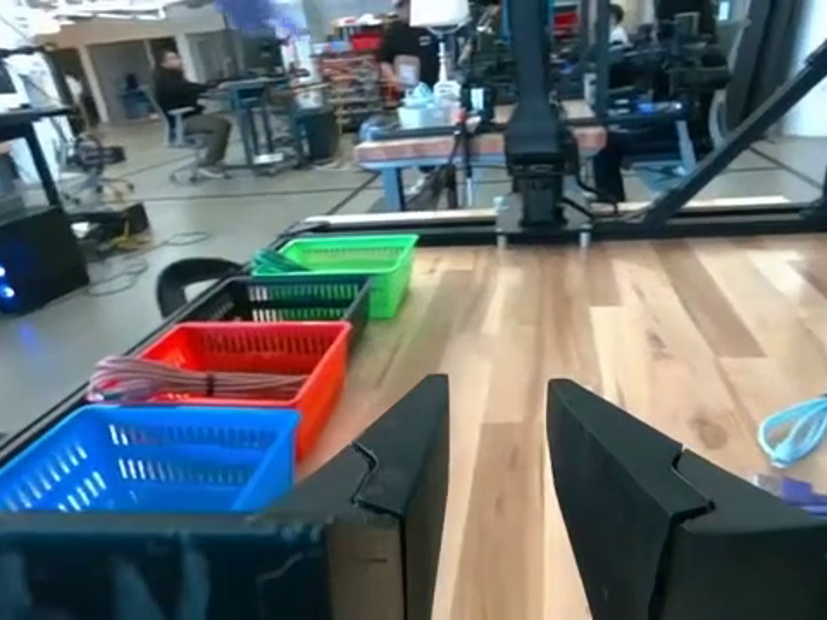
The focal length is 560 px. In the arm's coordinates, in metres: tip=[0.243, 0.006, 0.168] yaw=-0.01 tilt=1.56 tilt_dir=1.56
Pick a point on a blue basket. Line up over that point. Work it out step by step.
Blue basket: at (128, 458)
Going straight down, the gripper lands: below the image
Error right in the image ~ -0.238 m
Error up in the image ~ 0.214 m
Image right, in the arm's axes = (cos(yaw), sin(yaw)) = (cos(-0.01), sin(-0.01)) = (1.000, -0.010)
Image up, in the arm's axes = (-sin(yaw), cos(yaw)) = (0.010, 1.000)
Move = error right * image right + error up * image up = -0.238 * (1.000, -0.010) + 0.214 * (0.010, 1.000) = (-0.236, 0.216) m
Goal = tip + move = (0.243, 0.006) + (-0.236, 0.216) = (0.007, 0.222) m
Length of the move = sqrt((-0.236)**2 + 0.216**2) = 0.320 m
Lined up to begin with (within 0.02 m)? 0.320 >= 0.02, so no
